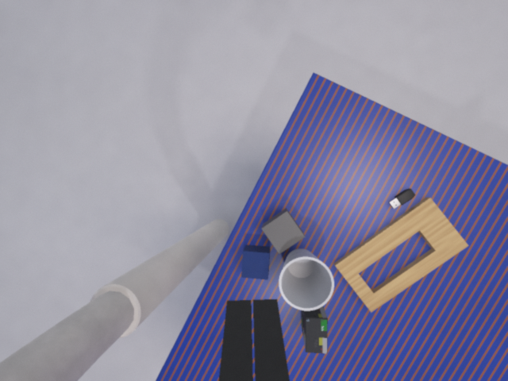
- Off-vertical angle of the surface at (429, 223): 90°
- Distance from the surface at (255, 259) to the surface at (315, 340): 13.2 cm
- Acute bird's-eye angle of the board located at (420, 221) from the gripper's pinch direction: 36°
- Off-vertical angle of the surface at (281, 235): 90°
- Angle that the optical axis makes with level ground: 84°
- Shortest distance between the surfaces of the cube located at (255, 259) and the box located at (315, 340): 6.4 cm
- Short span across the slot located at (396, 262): 3.8 cm
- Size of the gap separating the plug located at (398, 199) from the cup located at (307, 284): 13.8 cm
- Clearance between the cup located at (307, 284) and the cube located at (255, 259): 2.0 cm
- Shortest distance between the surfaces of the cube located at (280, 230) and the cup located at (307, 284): 1.1 cm
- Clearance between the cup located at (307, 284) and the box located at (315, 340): 1.8 cm
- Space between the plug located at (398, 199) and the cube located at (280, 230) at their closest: 13.7 cm
